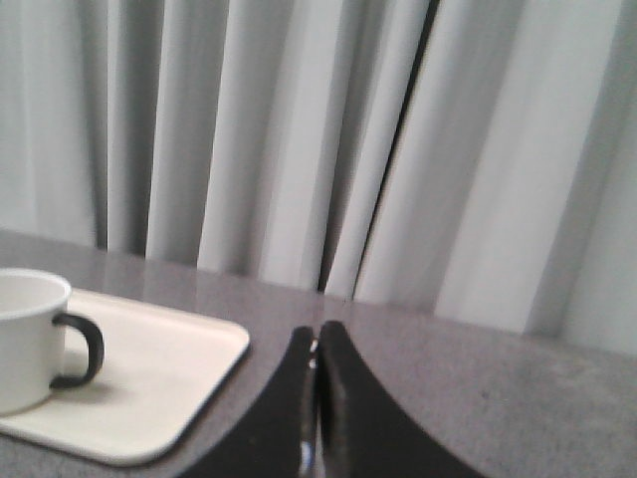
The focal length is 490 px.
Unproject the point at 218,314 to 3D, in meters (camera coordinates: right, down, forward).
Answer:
(-0.118, 0.105, 0.594)

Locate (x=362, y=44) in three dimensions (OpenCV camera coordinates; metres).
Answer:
(0.063, -0.245, 0.658)

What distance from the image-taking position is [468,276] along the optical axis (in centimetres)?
69.8

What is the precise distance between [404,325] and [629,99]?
0.401m

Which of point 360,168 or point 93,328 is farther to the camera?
point 360,168

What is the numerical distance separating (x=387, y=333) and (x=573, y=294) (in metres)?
0.284

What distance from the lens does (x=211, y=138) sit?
725 mm

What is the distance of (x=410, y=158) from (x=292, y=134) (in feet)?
0.542

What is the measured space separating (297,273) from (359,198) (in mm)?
143

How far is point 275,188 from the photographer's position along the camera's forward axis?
2.325 feet

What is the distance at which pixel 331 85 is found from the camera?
63.9 cm

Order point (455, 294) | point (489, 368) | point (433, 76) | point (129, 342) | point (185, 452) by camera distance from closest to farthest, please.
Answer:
1. point (185, 452)
2. point (129, 342)
3. point (489, 368)
4. point (433, 76)
5. point (455, 294)

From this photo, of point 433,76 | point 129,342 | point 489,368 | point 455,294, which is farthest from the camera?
point 455,294

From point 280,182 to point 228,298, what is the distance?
17.8 cm

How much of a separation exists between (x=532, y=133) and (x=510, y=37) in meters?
0.126

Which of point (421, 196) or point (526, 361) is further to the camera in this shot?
point (421, 196)

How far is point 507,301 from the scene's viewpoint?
67.5 centimetres

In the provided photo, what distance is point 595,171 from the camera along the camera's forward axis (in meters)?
0.630

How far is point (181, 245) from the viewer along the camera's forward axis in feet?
2.558

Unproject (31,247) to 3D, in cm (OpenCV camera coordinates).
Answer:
(-41.5, 2.9, 72.2)

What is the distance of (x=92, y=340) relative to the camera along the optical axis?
375 mm

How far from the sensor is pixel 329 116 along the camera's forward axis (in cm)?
65.0

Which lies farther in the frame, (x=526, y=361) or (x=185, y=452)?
(x=526, y=361)
